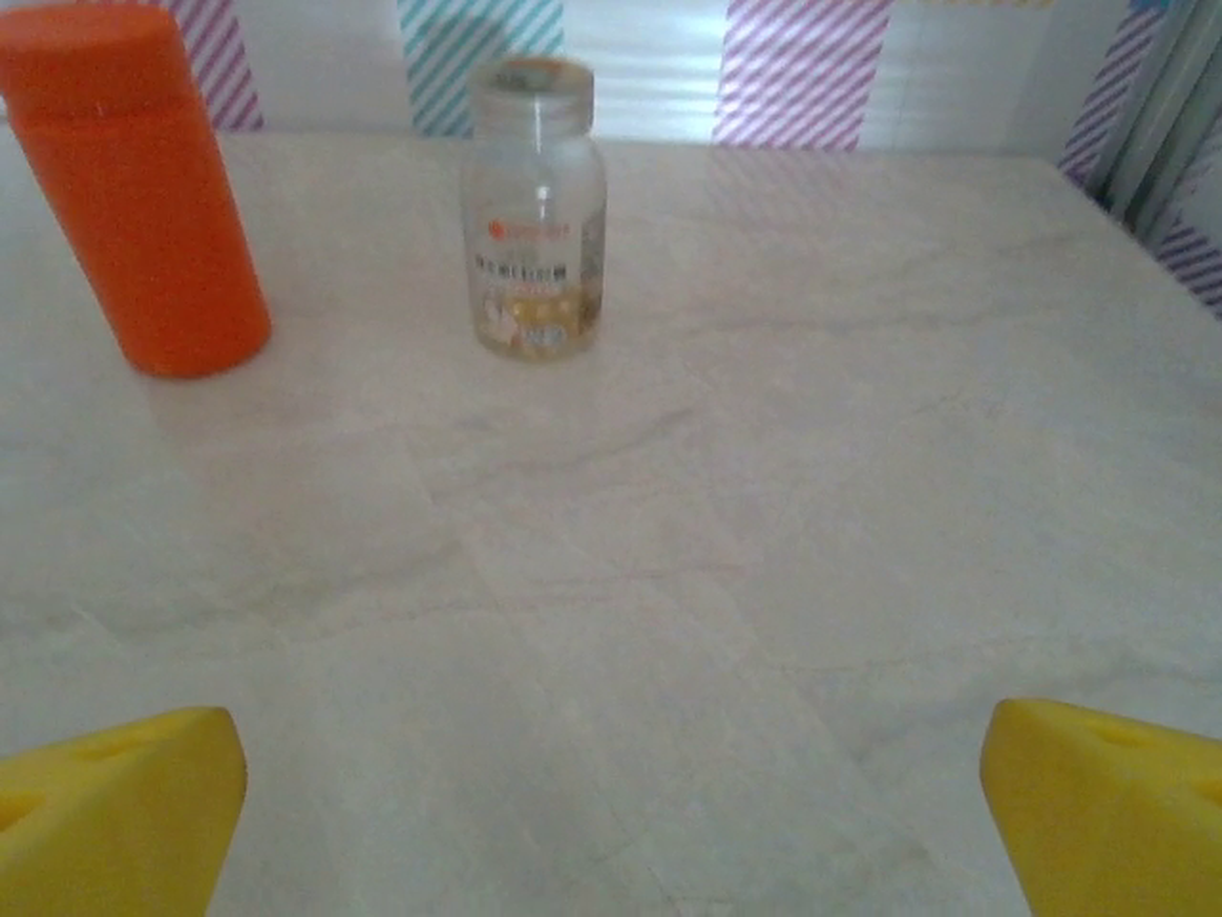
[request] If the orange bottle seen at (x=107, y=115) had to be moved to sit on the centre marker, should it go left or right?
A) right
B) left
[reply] A)
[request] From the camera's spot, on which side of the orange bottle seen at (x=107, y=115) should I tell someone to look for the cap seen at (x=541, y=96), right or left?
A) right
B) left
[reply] A)
